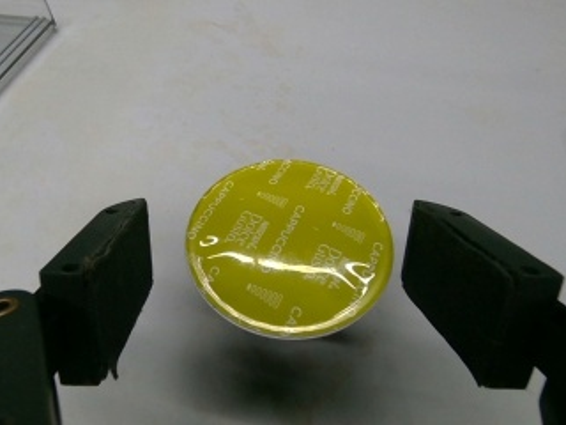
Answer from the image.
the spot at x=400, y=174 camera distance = 17 centimeters
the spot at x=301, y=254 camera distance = 10 centimeters
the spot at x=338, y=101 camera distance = 19 centimeters
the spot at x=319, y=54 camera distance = 21 centimeters
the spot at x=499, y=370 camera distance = 8 centimeters
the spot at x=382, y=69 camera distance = 21 centimeters
